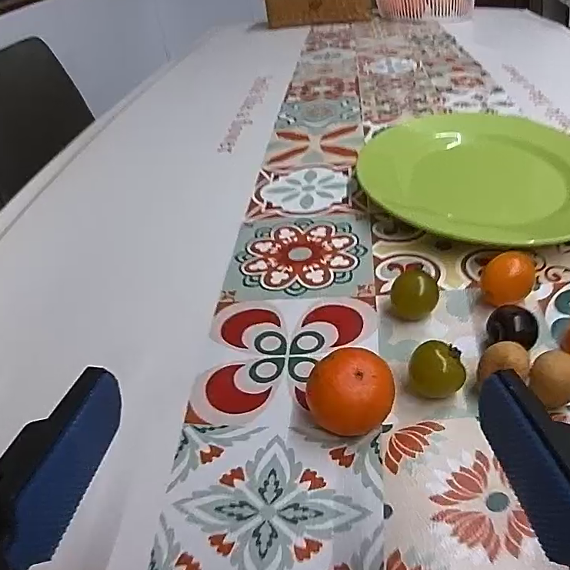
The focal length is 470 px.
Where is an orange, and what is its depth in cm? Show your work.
Position in the image: (349, 391)
Endpoints: (305, 391), (394, 391)
Apparent size = 394 − 305 = 89 px
Real size ≈ 3.9 cm
Depth = focal length × real size ÷ apparent size = 470 × 3.9 ÷ 89 = 20.6 cm
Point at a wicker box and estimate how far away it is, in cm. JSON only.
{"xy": [332, 1], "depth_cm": 100.9}
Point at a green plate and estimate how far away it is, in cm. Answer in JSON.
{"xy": [481, 179], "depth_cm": 36.9}
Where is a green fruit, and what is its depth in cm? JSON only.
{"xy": [435, 370], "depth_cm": 20.8}
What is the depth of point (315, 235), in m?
0.345
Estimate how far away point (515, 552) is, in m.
0.147
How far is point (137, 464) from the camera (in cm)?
20.6
